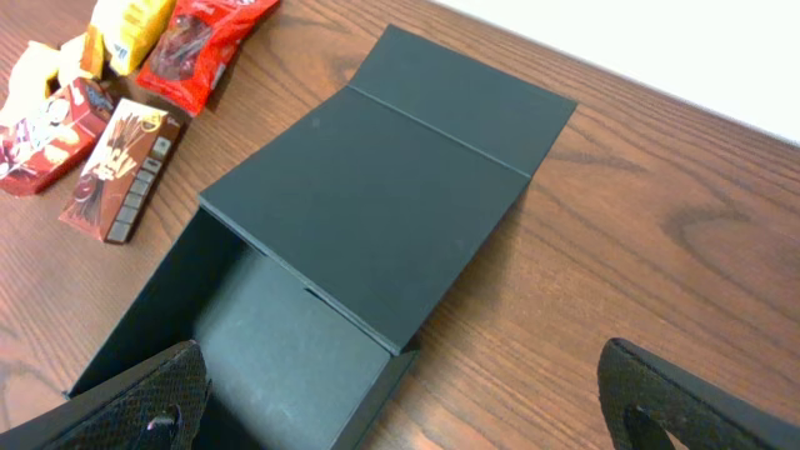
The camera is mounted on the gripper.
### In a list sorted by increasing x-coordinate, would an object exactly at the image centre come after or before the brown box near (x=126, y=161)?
after

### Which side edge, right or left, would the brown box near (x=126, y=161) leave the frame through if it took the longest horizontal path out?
right

